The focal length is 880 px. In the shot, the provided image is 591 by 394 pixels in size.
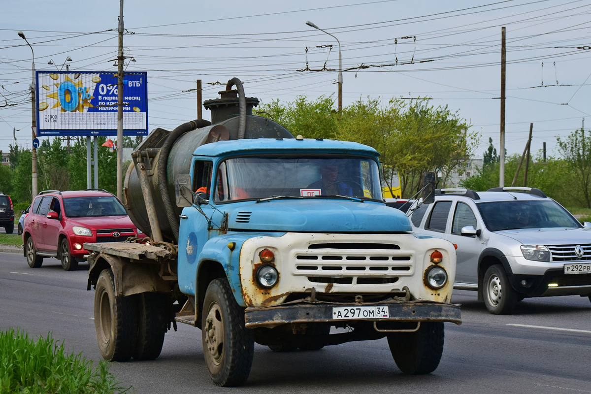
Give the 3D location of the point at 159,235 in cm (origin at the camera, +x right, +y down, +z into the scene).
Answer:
(-146, 41, 945)

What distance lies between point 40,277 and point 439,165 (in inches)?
1604

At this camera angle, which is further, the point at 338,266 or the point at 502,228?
the point at 502,228

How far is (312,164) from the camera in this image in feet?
25.3

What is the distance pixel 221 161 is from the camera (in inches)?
303

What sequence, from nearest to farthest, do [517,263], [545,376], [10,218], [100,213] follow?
[545,376] → [517,263] → [100,213] → [10,218]

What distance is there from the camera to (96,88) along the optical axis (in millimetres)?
54219

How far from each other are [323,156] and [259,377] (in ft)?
6.59

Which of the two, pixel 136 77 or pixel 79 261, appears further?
pixel 136 77

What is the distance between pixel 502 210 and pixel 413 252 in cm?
693

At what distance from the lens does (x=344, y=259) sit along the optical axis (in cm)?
665

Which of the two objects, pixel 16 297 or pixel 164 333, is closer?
pixel 164 333

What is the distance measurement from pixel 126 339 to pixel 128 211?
2137 millimetres

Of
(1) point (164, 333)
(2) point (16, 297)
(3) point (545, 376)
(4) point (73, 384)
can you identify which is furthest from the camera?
(2) point (16, 297)

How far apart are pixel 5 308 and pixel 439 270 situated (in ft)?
29.8

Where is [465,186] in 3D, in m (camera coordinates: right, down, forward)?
(14.45, -0.86, 74.44)

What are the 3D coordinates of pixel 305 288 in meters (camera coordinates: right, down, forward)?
(0.08, 0.69, 6.58)

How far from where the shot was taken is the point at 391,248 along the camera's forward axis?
6812 millimetres

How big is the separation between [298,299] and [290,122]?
5120cm

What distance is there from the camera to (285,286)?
6.57 m

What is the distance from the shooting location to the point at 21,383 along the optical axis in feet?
20.5

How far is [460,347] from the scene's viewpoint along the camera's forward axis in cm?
949

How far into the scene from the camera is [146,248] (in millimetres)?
8875
